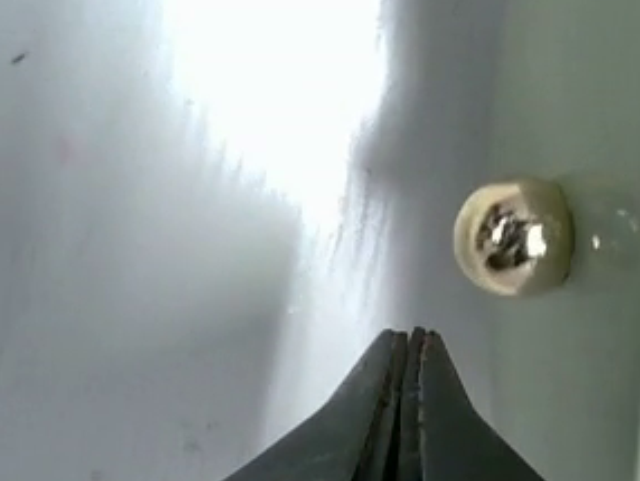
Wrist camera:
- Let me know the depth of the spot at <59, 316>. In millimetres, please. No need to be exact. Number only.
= 204
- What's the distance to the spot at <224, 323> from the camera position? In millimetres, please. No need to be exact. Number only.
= 211
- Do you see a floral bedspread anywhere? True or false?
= False.
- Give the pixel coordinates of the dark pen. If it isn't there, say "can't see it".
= can't see it
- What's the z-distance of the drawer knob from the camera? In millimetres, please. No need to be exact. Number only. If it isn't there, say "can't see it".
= 150
